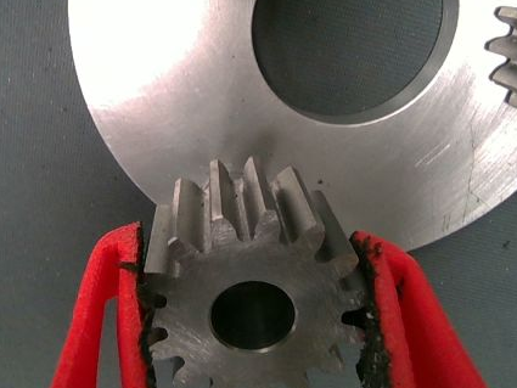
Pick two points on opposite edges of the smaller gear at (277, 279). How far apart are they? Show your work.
Physical size ≈ 3.7 cm
Edge pixels: (147, 289), (357, 274)
Size in the image = √((357 − 147)² + (289 − 274)²) = 211 px
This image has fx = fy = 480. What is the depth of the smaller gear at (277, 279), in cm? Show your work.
Distance = focal length × physical size ÷ size in the image = 480 × 3.7 ÷ 211 = 8.4 cm
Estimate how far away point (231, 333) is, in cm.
8.7
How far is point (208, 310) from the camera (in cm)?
8.3
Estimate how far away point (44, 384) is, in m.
0.162
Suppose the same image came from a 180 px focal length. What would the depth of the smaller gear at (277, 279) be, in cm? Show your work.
Distance = focal length × physical size ÷ size in the image = 180 × 3.7 ÷ 211 = 3.2 cm
